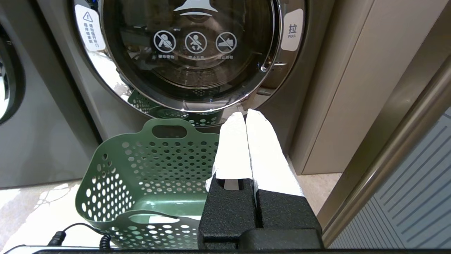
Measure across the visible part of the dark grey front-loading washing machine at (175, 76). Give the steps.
Real span: about 65.7 cm
Endpoints: (73, 76), (310, 76)
Apparent span = 310 - 73 = 237 px
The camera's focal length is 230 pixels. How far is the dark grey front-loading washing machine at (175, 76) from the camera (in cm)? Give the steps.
Depth = focal length * real span / apparent span = 230 * 65.7 / 237 = 63.8 cm
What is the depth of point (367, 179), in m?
0.407
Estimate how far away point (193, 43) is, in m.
0.557
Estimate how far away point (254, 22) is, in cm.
54.5
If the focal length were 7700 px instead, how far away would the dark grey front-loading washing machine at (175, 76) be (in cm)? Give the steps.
Depth = focal length * real span / apparent span = 7700 * 65.7 / 237 = 2134.6 cm
